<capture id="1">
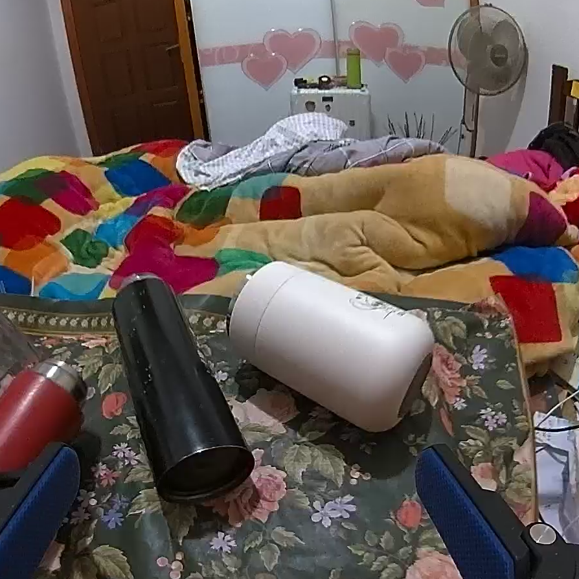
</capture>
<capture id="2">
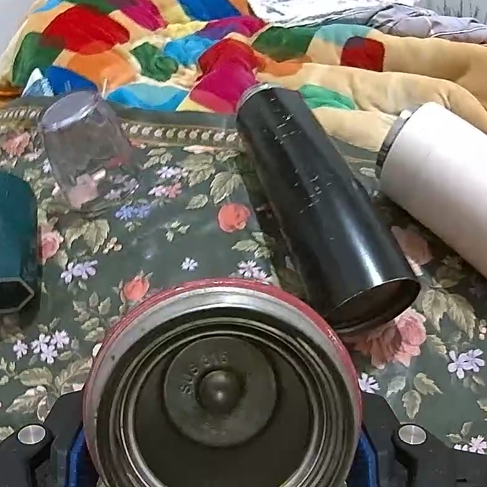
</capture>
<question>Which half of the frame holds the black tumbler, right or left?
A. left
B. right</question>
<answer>B</answer>
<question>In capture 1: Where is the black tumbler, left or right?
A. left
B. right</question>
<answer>A</answer>
